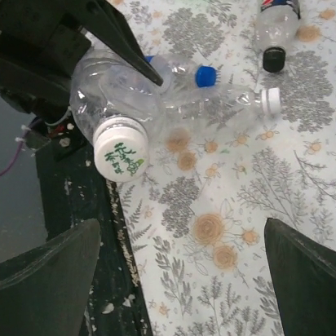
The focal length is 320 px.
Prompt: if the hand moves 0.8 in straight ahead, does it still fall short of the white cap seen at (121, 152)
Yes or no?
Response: yes

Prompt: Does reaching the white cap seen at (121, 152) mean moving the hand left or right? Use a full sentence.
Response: Relative to the end effector, the white cap seen at (121, 152) falls on the left.

